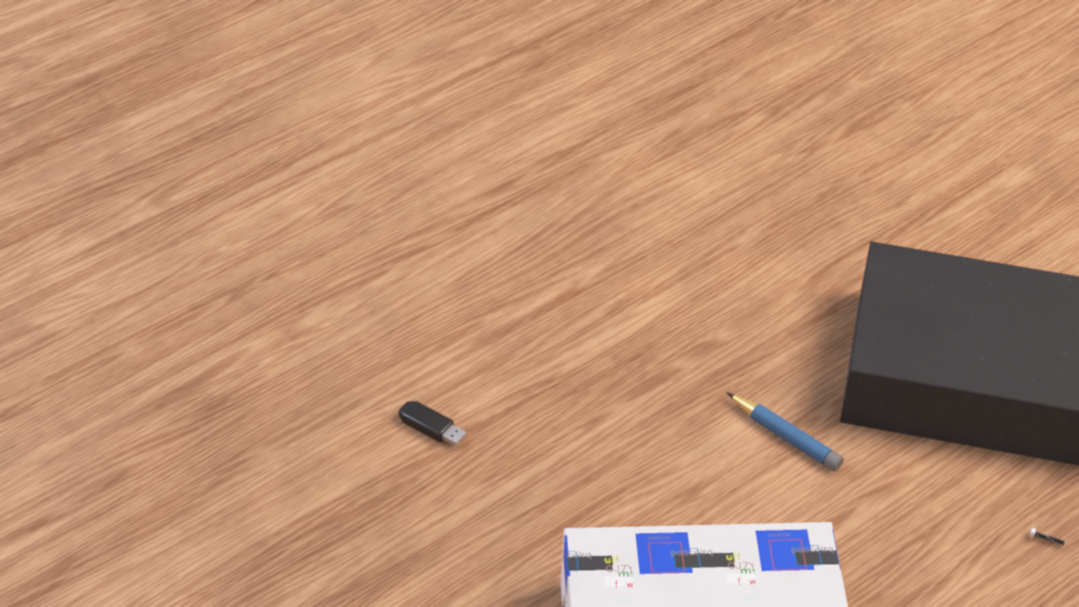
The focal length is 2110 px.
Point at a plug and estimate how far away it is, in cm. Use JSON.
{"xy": [431, 422], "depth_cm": 145.3}
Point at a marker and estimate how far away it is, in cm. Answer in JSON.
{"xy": [791, 433], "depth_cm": 145.4}
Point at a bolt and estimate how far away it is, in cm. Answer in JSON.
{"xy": [1045, 536], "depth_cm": 140.4}
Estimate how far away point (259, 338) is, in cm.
151.8
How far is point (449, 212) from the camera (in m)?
1.62
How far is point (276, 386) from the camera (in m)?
1.49
